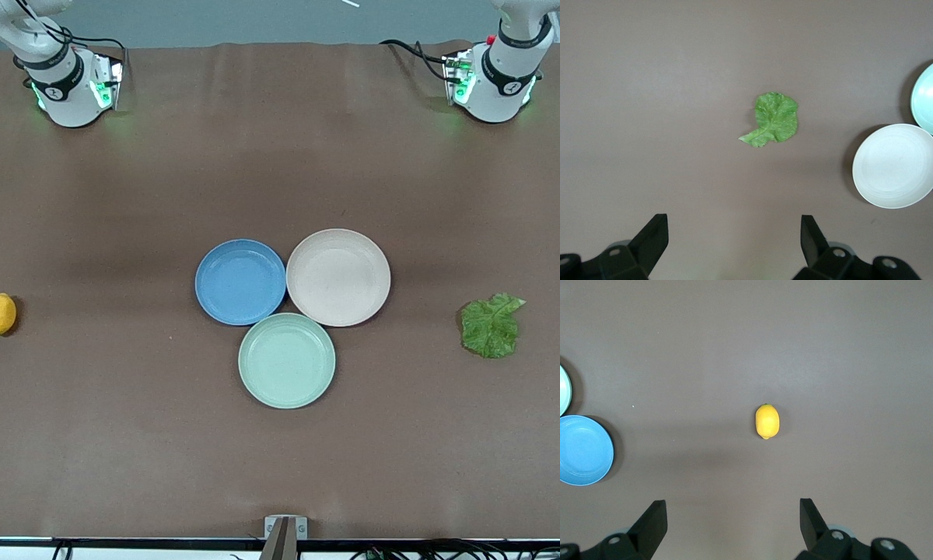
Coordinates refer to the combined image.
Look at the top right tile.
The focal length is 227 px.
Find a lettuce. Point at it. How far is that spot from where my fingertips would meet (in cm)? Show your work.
Where the fingertips would meet: at (734, 228), depth ≈ 16.4 cm
Lettuce: at (773, 119), depth ≈ 57.8 cm
Ahead = object depth − fingertip depth = 57.8 − 16.4 = 41.4 cm
Right of the fingertips ≈ 7.5 cm
Down from the fingertips ≈ -12.2 cm
Distance = √(ahead² + right² + down²) = √(41.4² + 7.5² + (-12.2)²) = 43.8 cm
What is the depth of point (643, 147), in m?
0.61
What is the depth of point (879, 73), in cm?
56.3
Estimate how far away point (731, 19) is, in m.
0.55
